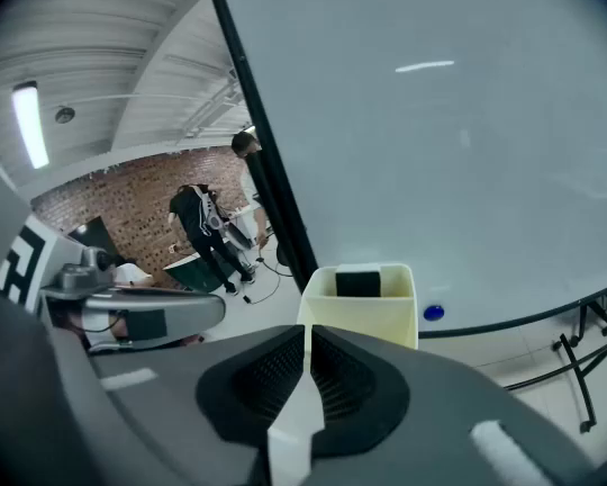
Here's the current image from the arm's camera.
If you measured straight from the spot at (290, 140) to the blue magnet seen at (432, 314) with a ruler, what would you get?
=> about 29.7 cm
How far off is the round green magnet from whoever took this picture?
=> I can't see the round green magnet here.
